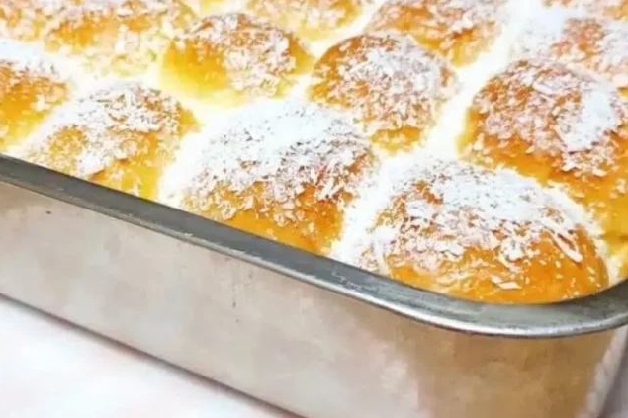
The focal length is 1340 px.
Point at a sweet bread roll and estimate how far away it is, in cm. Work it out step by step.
Pixel: (481, 237)
Endpoints: (378, 215), (603, 263)
Span in the image = √((603 - 378)² + (263 - 215)²) = 230 px
Actual span ≈ 6.8 cm
Depth = focal length · actual span / span in the image = 1340 · 6.8 / 230 = 39.6 cm
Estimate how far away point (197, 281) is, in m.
0.393
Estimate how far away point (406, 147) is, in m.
0.455
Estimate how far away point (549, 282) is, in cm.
38.8
